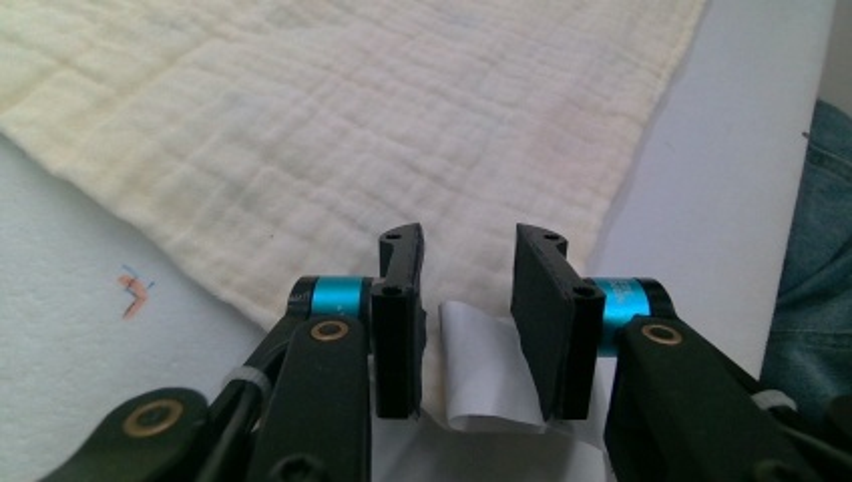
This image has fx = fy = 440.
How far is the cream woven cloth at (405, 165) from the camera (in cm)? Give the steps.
Actual size ≈ 17.2 cm
Opposite edges: (43, 165), (627, 165)
Size in the image = 627 - 43 = 584 px
Distance = focal length × actual size / size in the image = 440 × 17.2 / 584 = 13.0 cm
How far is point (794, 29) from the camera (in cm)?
19.1
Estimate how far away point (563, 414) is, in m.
0.07
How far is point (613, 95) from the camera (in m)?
0.16
